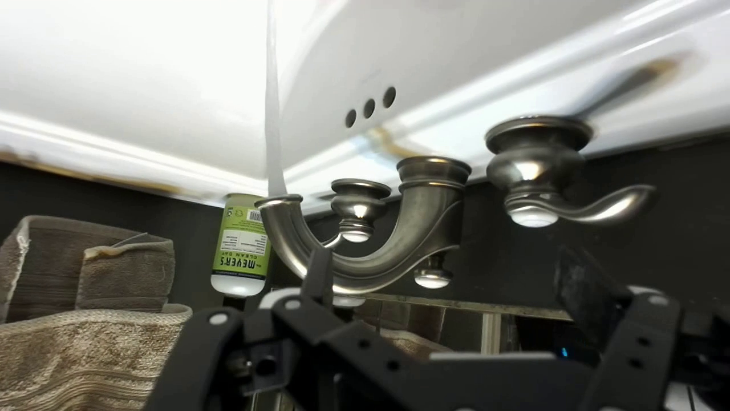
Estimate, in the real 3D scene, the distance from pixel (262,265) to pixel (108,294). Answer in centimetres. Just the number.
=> 17.0
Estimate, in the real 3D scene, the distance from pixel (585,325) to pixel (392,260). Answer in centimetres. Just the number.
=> 17.5
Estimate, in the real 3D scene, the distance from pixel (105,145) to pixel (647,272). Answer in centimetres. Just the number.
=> 46.0
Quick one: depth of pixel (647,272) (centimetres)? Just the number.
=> 25.1
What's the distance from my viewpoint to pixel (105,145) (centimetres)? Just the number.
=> 40.6
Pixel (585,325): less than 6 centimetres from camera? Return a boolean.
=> False
